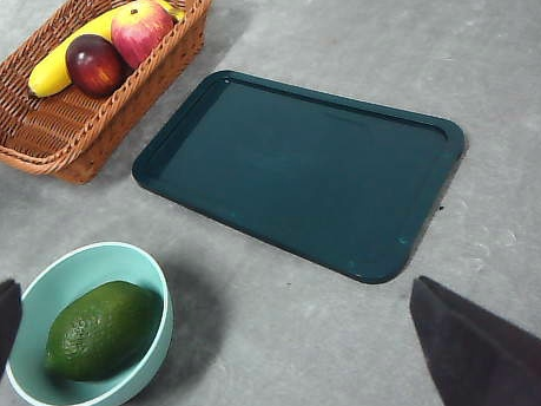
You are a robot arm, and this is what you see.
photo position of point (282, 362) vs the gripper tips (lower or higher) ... Lower
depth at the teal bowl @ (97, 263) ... 0.404 metres
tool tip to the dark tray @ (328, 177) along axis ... 0.308 metres
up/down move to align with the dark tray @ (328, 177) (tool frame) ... Down: 0.098 metres
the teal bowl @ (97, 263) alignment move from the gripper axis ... Left: 0.090 metres, then down: 0.142 metres
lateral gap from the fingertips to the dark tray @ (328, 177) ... Right: 0.094 metres
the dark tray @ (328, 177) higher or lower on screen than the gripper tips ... Higher
